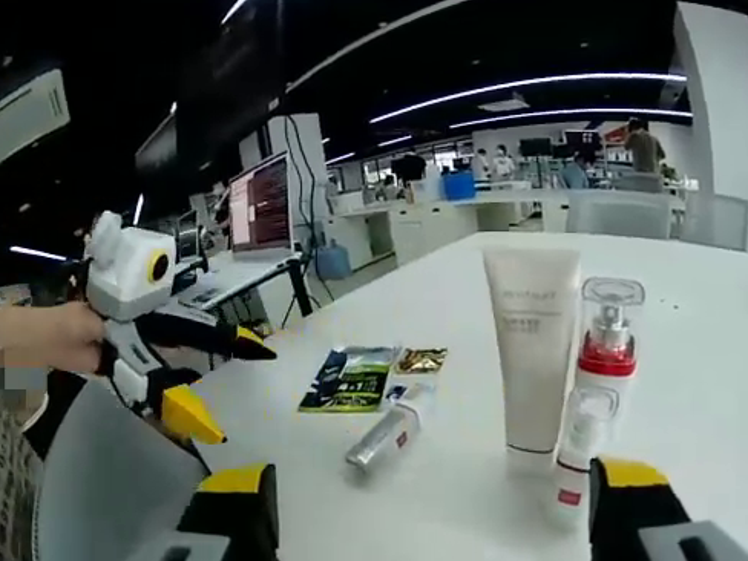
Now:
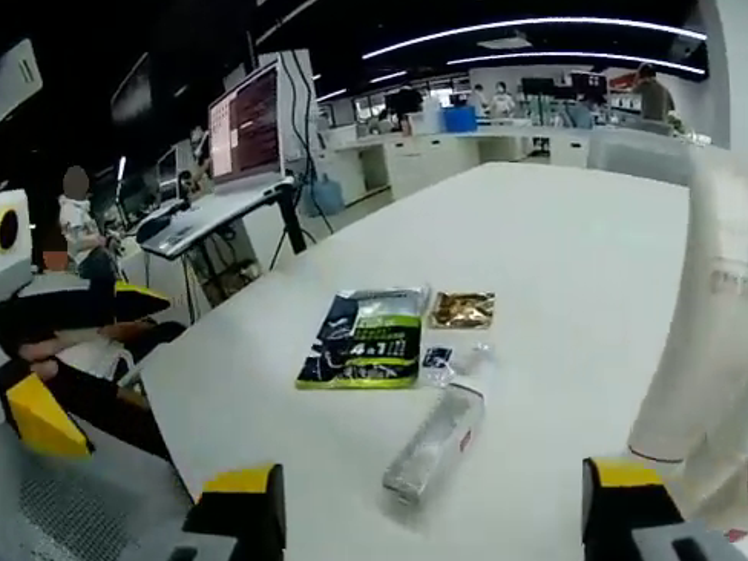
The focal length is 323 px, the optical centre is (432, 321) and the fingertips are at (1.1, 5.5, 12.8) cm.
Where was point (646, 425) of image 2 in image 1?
[510, 425]
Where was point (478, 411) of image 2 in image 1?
[413, 421]
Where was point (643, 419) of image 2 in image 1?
[508, 423]
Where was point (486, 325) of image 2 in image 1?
[436, 371]
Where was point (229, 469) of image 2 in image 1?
[226, 469]
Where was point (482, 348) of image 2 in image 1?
[422, 383]
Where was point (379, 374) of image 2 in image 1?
[355, 403]
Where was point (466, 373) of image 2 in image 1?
[409, 398]
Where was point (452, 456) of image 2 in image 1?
[391, 446]
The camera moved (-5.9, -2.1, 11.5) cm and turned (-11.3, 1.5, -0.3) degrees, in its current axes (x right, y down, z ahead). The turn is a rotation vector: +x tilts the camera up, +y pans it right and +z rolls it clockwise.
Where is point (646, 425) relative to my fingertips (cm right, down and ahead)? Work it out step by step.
In image 1: (510, 425)
Lens distortion: too large to triangulate
Estimated depth ~ 13.4 cm
Right of the camera ~ 11.0 cm
Down from the camera ~ 5.4 cm
From the fingertips = (right, down, depth) - fingertips = (11.0, 5.4, 13.4) - (1.1, 5.5, 12.8) = (9.9, -0.1, 0.6) cm
Between the fingers? no
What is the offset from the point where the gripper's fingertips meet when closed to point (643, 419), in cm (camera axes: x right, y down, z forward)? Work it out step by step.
In image 1: (508, 423)
Lens distortion: too large to triangulate
Estimated depth ~ 13.7 cm
Right of the camera ~ 11.0 cm
Down from the camera ~ 5.1 cm
From the fingertips = (right, down, depth) - fingertips = (11.0, 5.1, 13.7) - (1.1, 5.5, 12.8) = (9.9, -0.4, 0.9) cm
Between the fingers? no
